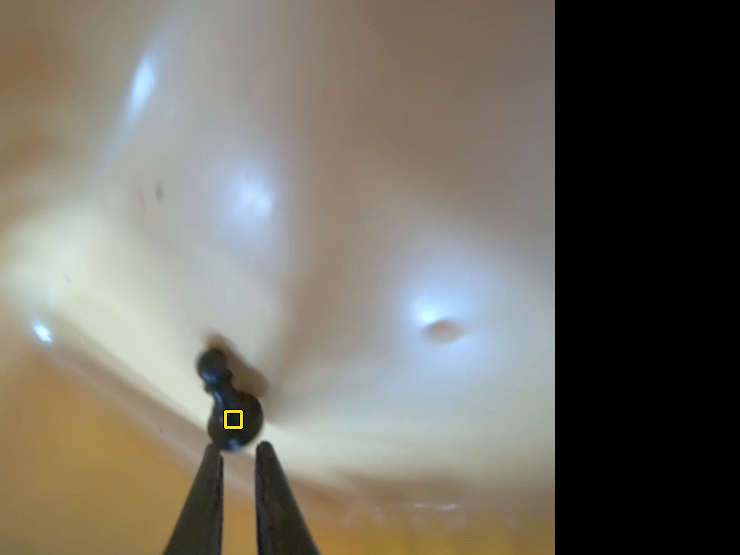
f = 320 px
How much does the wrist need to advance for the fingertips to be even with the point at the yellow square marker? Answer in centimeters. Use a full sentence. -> Along the tool axis, the point at the yellow square marker sits beyond the tool tip by 0.7 cm.
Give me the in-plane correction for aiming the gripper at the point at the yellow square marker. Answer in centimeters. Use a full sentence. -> Aiming the tool tip at the point at the yellow square marker without moving forward requires 0.1 cm to the left and 0.9 cm up.
